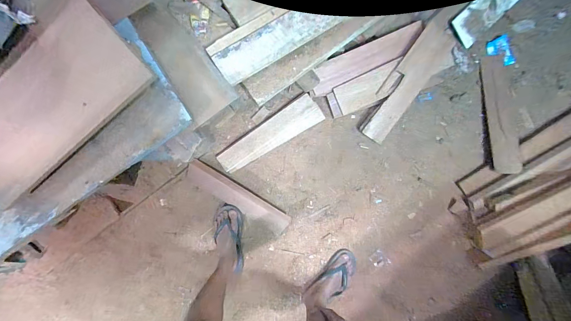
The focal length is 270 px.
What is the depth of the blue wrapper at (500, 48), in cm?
107.9
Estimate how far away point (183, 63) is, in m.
0.627
